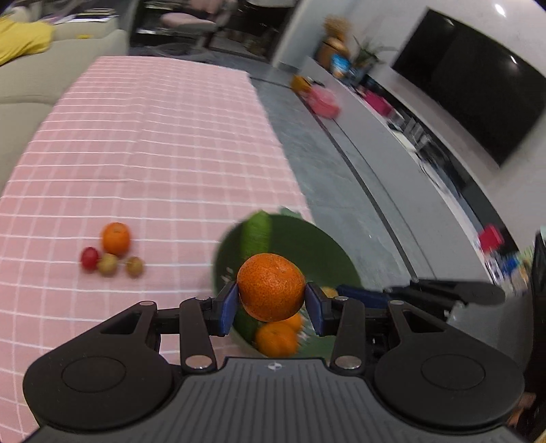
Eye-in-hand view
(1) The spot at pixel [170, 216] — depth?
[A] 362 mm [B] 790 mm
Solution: A
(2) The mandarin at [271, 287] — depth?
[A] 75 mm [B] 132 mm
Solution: B
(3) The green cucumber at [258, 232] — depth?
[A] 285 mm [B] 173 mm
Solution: A
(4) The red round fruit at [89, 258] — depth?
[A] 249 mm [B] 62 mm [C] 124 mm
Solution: A
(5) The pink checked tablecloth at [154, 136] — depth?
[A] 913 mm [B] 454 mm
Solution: B
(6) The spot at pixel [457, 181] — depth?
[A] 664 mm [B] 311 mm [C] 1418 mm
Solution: C
